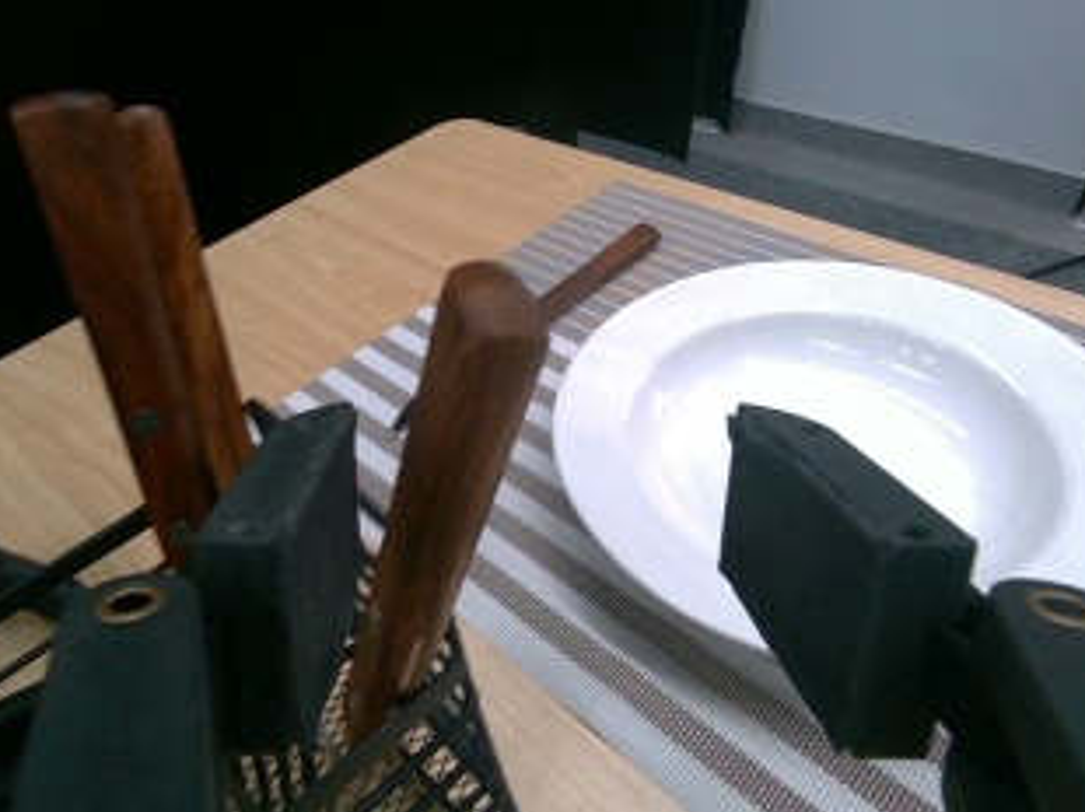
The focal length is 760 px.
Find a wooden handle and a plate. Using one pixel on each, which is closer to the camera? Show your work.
Wooden handle: at (488, 344), depth: about 8.4 cm
Plate: at (873, 348), depth: about 33.5 cm
Depths: 8.4 < 33.5
Answer: wooden handle
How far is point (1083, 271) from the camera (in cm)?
130.8
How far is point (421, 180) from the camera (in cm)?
55.4
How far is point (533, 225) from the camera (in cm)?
48.7
